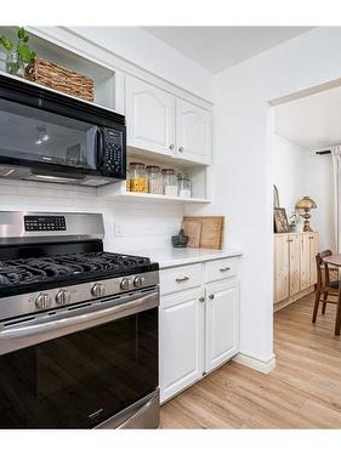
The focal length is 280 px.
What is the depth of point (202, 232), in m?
2.400
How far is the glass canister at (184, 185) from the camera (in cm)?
237.7
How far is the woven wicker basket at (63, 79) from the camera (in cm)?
145.7
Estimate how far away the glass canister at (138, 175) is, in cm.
202.0
